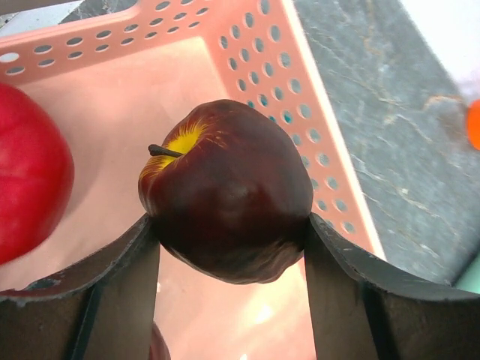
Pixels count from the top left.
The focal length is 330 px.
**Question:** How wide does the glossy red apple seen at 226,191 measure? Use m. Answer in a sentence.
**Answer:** The glossy red apple seen at 226,191 has a width of 0.066 m.

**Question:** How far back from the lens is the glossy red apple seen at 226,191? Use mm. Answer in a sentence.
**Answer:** Seen from the camera, the glossy red apple seen at 226,191 lies at a depth of 111 mm.

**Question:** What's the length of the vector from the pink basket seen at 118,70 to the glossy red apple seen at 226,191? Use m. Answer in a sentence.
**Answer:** The pink basket seen at 118,70 and the glossy red apple seen at 226,191 are 0.135 m apart.

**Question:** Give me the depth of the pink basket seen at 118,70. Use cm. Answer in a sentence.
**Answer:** Looking through the camera, the pink basket seen at 118,70 is about 20.0 cm away.

